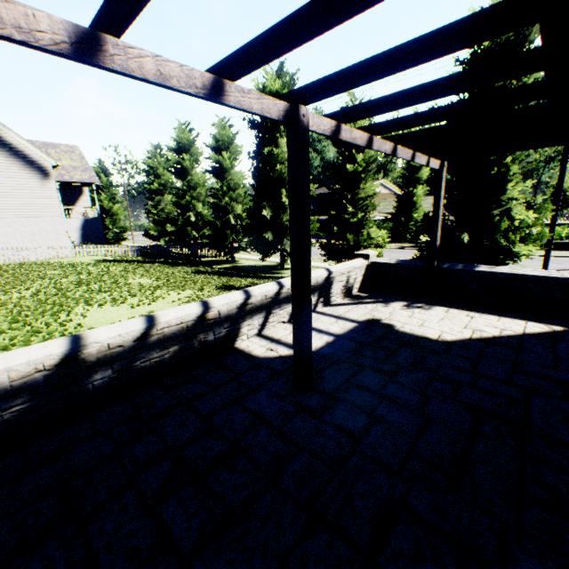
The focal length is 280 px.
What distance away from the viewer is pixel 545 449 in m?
2.46

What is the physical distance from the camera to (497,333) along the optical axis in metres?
4.75

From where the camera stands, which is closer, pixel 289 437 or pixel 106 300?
pixel 289 437

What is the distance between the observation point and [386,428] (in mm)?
2770

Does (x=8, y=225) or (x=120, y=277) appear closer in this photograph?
(x=120, y=277)

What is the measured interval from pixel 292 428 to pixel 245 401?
2.28ft

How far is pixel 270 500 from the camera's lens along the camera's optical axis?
2.11 metres

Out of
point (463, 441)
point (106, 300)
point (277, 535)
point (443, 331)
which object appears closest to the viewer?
point (277, 535)

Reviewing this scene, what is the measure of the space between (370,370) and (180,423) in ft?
7.85

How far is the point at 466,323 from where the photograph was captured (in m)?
5.25

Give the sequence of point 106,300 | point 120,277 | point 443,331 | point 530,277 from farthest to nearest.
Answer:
1. point 120,277
2. point 106,300
3. point 530,277
4. point 443,331

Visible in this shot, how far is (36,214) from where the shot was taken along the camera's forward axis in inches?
725

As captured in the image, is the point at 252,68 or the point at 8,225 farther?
the point at 8,225

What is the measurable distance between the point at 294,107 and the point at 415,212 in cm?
3422

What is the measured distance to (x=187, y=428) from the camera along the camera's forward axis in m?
2.87

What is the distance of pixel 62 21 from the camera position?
4.64ft

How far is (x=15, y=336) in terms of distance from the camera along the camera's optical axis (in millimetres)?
5516

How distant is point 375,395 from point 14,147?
79.9 feet

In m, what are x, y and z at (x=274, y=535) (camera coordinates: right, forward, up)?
(-0.07, 1.87, -1.65)

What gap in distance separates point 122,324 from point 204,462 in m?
1.94

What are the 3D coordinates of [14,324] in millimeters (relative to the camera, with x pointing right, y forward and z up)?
(-6057, 6387, -888)

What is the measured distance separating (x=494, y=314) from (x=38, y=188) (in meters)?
24.6

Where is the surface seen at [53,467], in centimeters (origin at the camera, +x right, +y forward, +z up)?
(-200, 246, -158)
